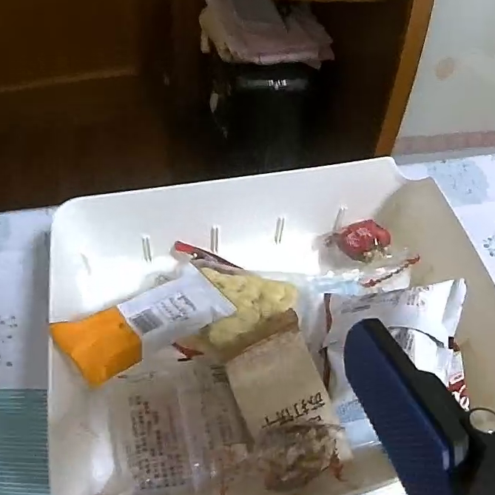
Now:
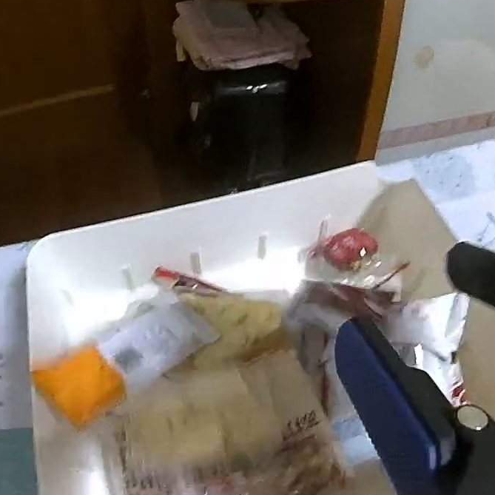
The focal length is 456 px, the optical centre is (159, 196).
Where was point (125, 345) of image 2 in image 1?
[144, 308]
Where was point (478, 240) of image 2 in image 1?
[487, 244]
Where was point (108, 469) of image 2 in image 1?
[115, 432]
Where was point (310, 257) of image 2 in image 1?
[325, 245]
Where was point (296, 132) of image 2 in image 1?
[312, 131]
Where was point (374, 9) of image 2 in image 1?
[401, 17]
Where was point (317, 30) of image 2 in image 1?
[343, 32]
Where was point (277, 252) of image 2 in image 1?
[293, 237]
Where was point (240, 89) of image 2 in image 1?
[261, 83]
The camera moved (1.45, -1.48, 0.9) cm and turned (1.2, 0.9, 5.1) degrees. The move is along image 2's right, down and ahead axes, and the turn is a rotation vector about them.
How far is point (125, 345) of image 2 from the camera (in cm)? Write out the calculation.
Match in image 1: (144, 308)
Lens distortion: too large to triangulate
Estimated depth ~ 27.9 cm
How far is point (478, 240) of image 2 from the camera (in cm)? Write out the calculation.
Match in image 1: (487, 244)
Lens distortion: too large to triangulate
Estimated depth ~ 37.8 cm
